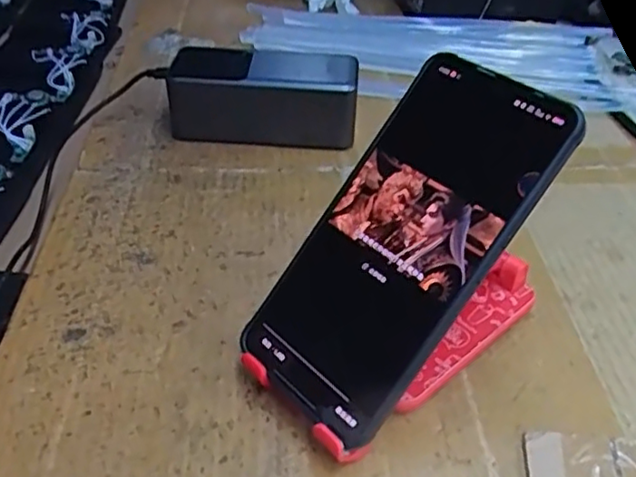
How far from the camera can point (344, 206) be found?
28.8cm

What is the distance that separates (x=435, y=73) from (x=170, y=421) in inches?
7.62

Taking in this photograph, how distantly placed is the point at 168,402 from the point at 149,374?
20 millimetres

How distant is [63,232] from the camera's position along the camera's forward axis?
1.259ft

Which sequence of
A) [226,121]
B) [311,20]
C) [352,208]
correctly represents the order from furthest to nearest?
1. [311,20]
2. [226,121]
3. [352,208]

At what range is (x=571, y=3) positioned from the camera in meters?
0.62

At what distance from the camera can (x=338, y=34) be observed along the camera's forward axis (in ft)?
1.92

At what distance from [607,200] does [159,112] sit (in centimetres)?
32.2

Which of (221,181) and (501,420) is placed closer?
(501,420)

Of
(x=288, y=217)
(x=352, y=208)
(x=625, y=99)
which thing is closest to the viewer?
(x=352, y=208)

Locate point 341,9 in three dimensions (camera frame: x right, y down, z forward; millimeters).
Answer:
(23, -222, 625)

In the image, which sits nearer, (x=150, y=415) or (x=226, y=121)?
(x=150, y=415)

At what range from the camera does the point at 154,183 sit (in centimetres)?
41.8

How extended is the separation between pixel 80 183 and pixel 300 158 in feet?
0.48

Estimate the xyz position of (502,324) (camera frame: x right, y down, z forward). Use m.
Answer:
(0.090, 0.042, 0.316)

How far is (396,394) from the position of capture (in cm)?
25.7

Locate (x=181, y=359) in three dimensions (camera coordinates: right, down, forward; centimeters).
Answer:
(-6.6, 5.8, 31.1)

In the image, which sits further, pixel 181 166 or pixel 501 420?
pixel 181 166

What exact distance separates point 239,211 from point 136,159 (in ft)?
0.30

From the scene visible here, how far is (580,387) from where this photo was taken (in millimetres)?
301

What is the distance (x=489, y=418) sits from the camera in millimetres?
289

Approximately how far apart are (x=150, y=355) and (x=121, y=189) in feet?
0.46

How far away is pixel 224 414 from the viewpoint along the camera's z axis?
0.938ft
